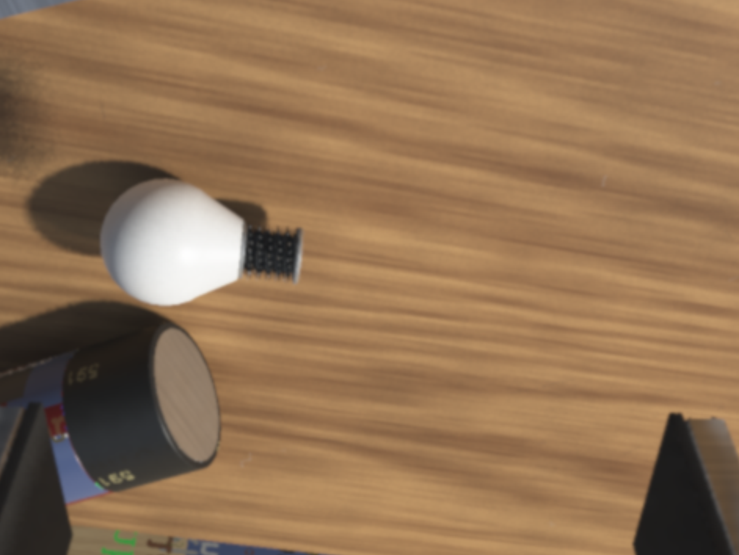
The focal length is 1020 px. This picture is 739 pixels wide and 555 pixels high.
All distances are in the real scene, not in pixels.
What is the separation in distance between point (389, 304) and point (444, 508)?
0.251 ft

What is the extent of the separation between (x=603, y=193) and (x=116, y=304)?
10.9 centimetres

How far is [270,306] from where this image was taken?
0.751ft

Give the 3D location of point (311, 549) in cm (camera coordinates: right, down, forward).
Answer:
(-1.6, 7.7, 28.9)

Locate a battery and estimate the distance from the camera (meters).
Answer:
(93, 416), 0.210 meters

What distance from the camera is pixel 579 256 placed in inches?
8.72

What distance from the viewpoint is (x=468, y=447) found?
0.860 feet

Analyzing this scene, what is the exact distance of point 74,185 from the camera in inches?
8.11

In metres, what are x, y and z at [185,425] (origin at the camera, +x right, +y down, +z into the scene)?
(-0.039, 0.032, 0.217)

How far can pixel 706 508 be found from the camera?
10.0 cm

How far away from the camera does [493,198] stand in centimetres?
21.1

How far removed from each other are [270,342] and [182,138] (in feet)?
0.190

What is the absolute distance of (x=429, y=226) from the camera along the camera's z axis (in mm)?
215

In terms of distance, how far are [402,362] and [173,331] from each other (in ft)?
0.179

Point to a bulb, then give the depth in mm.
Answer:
[187,243], 190 mm

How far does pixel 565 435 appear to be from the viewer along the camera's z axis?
0.260 metres
